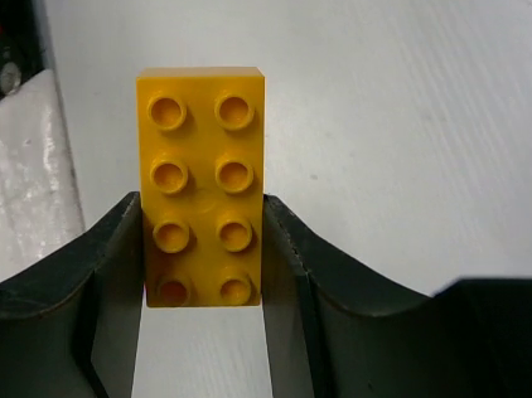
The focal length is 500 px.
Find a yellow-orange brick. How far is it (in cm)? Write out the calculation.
Pixel: (199, 115)
Endpoints: (200, 68), (200, 305)
Size in pixels = 305 - 68 = 237 px
Real size ≈ 6.3 cm
Depth = focal length * real size / size in pixels = 500 * 6.3 / 237 = 13.3 cm
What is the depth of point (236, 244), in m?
0.128
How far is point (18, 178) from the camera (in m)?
0.441
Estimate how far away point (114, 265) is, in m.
0.097
